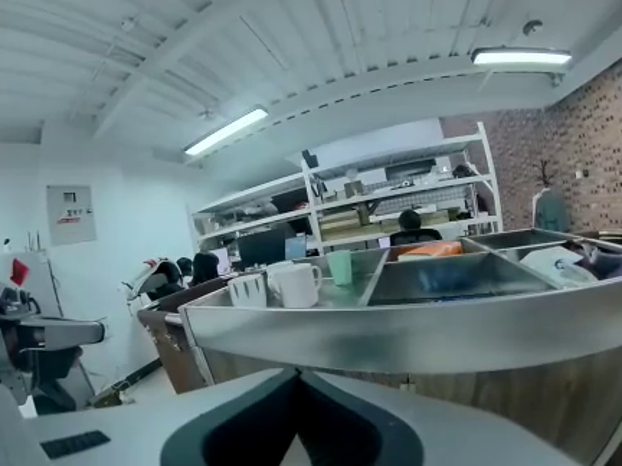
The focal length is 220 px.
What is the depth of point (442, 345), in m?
0.18
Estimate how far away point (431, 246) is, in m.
0.49
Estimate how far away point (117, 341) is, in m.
1.76
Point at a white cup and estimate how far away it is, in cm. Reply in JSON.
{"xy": [246, 288], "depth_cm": 43.9}
